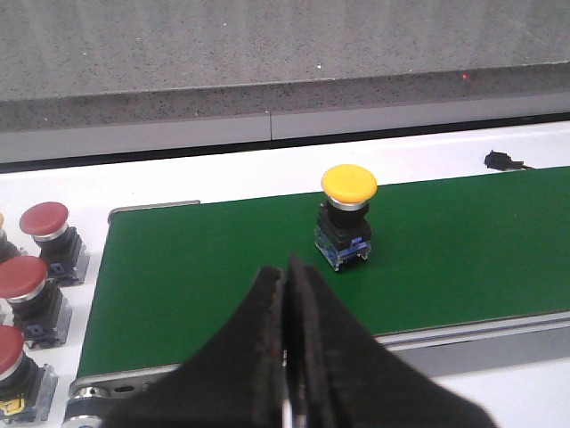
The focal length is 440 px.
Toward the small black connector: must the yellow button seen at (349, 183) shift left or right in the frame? right
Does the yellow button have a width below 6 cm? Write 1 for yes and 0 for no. 1
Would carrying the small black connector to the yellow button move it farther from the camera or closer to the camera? closer
